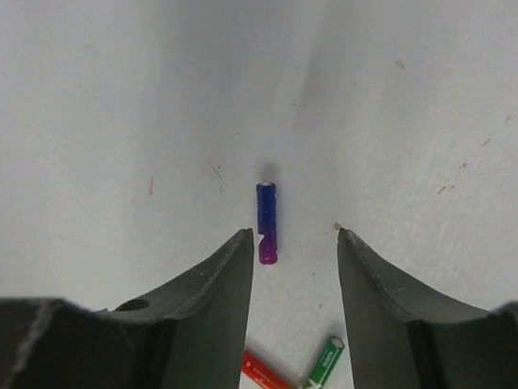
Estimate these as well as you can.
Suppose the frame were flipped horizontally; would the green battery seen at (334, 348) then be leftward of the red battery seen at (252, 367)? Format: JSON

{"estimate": "yes"}

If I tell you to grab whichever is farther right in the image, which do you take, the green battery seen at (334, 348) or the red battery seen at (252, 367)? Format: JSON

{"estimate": "the green battery"}

